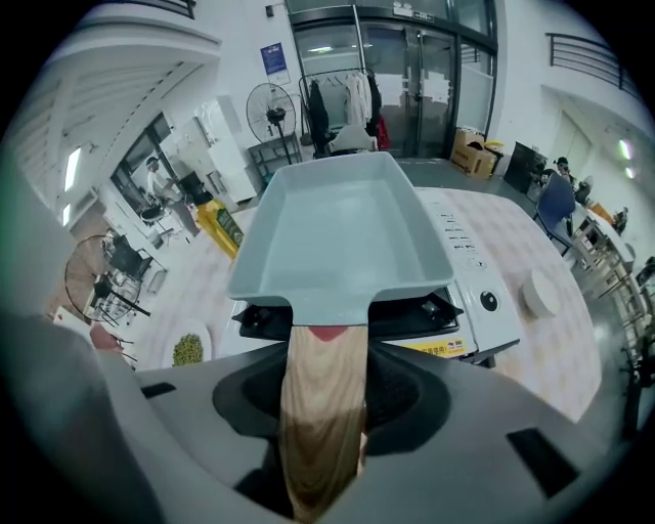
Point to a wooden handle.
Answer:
(322,409)

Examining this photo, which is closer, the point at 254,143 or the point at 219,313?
the point at 219,313

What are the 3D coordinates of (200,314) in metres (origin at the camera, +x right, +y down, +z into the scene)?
(-0.301, 0.114, 0.292)

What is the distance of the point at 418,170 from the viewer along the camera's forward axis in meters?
2.391

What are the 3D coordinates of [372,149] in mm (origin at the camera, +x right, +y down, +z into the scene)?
(478, -1286, 1448)

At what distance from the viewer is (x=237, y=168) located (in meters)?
2.107

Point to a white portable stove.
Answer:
(481, 296)

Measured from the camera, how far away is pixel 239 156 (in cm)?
197.2

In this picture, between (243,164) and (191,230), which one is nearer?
(243,164)

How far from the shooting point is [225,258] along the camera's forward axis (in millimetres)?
386

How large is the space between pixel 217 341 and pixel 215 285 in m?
0.147

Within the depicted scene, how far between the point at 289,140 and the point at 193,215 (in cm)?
240.3

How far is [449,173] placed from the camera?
2.237 meters

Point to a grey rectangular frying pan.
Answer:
(338, 236)

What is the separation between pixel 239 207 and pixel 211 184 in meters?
0.722

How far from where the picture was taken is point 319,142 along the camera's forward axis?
2267 mm

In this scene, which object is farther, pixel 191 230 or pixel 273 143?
pixel 191 230

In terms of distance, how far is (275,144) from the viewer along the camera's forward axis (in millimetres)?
2069

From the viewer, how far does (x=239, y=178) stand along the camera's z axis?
2.248 meters

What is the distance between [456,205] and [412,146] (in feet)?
11.739
